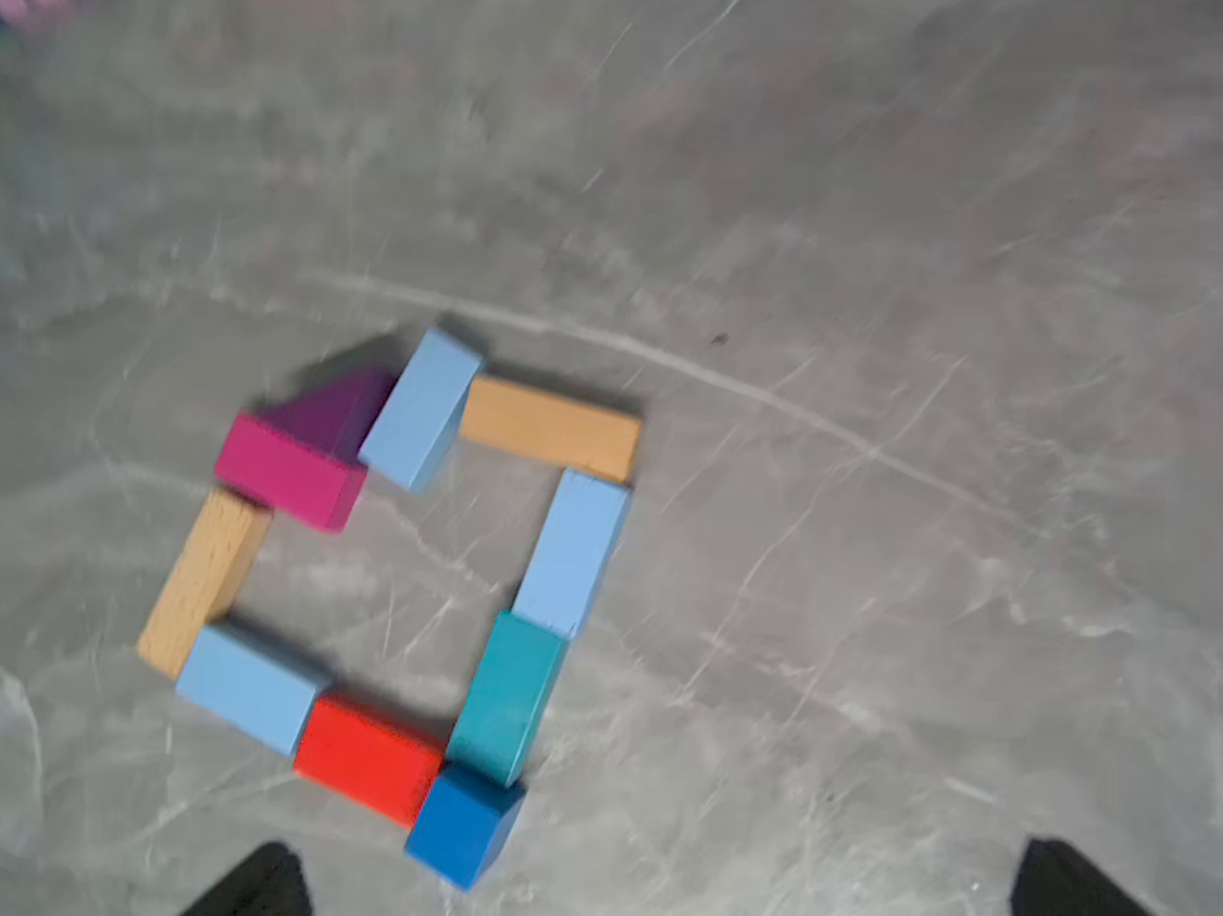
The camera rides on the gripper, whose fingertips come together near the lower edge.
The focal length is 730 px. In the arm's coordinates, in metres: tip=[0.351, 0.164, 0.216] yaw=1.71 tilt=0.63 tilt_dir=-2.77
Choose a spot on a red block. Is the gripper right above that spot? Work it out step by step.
Red block: at (365, 757)
Spot straight below the gripper: (723, 690)
Error right in the image: about -0.146 m
Error up in the image: about -0.028 m
Image right, in the arm's axes = (cos(yaw), sin(yaw)) = (cos(1.71), sin(1.71)) = (-0.139, 0.990)
Image up, in the arm's axes = (-sin(yaw), cos(yaw)) = (-0.990, -0.139)
Move = error right * image right + error up * image up = -0.146 * (-0.139, 0.990) + (-0.028) * (-0.990, -0.139) = (0.048, -0.141) m
New position = tip + move = (0.351, 0.164) + (0.048, -0.141) = (0.399, 0.023) m
Length of the move = sqrt(0.048^2 + (-0.141)^2) = 0.149 m
Lined up (within 0.02 m)? 0.149 >= 0.02, so no
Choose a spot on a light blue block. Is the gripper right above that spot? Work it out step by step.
Light blue block: at (257, 689)
Spot straight below the gripper: (723, 690)
Error right in the image: about -0.196 m
Error up in the image: about -0.003 m
Image right, in the arm's axes = (cos(yaw), sin(yaw)) = (cos(1.71), sin(1.71)) = (-0.139, 0.990)
Image up, in the arm's axes = (-sin(yaw), cos(yaw)) = (-0.990, -0.139)
Move = error right * image right + error up * image up = -0.196 * (-0.139, 0.990) + (-0.003) * (-0.990, -0.139) = (0.030, -0.194) m
New position = tip + move = (0.351, 0.164) + (0.030, -0.194) = (0.381, -0.030) m
Length of the move = sqrt(0.030^2 + (-0.194)^2) = 0.196 m
Lined up (within 0.02 m)? 0.196 >= 0.02, so no
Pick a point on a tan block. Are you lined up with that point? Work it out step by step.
Tan block: at (221, 549)
Spot straight below the gripper: (723, 690)
Error right in the image: about -0.218 m
Error up in the image: about 0.053 m
Image right, in the arm's axes = (cos(yaw), sin(yaw)) = (cos(1.71), sin(1.71)) = (-0.139, 0.990)
Image up, in the arm's axes = (-sin(yaw), cos(yaw)) = (-0.990, -0.139)
Move = error right * image right + error up * image up = -0.218 * (-0.139, 0.990) + 0.053 * (-0.990, -0.139) = (-0.022, -0.223) m
New position = tip + move = (0.351, 0.164) + (-0.022, -0.223) = (0.329, -0.059) m
Length of the move = sqrt((-0.022)^2 + (-0.223)^2) = 0.224 m
Lined up (within 0.02 m)? 0.224 >= 0.02, so no
